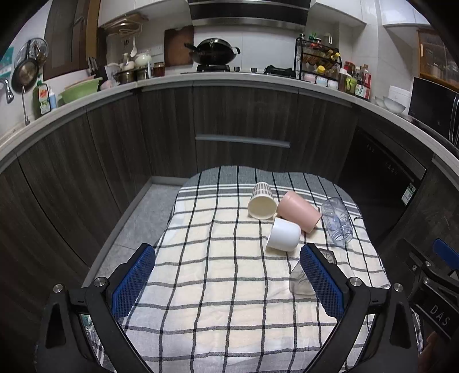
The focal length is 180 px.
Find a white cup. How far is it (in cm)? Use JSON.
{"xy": [286, 233], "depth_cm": 34.5}
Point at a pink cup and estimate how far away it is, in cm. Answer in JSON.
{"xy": [294, 209], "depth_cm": 40.9}
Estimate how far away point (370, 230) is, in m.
0.658
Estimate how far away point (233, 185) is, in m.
0.568
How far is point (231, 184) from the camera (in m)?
0.574
